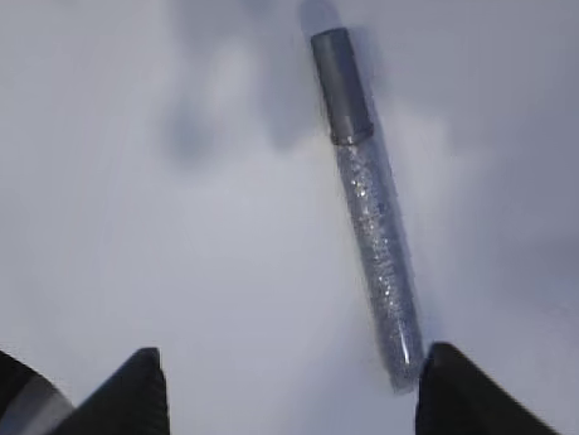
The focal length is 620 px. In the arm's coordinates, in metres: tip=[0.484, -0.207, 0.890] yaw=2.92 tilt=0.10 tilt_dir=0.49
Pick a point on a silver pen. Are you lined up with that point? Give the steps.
Silver pen: at (369, 196)
Where the gripper would land: (306, 174)
Gap right in the image ≈ 0.020 m
Gap up in the image ≈ -0.003 m
Image right, in the arm's axes = (cos(yaw), sin(yaw)) = (cos(2.92), sin(2.92)) = (-0.976, 0.220)
Image up, in the arm's axes = (-sin(yaw), cos(yaw)) = (-0.220, -0.976)
Move = gap right × image right + gap up × image up = 0.020 × (-0.976, 0.220) + (-0.003) × (-0.220, -0.976) = (-0.019, 0.007) m
Target = tip + move = (0.484, -0.207) + (-0.019, 0.007) = (0.465, -0.200) m
Length of the move = √((-0.019)² + 0.007²) = 0.02025 m
Lined up (within 0.02 m)? 0.02025 ≥ 0.02, so no
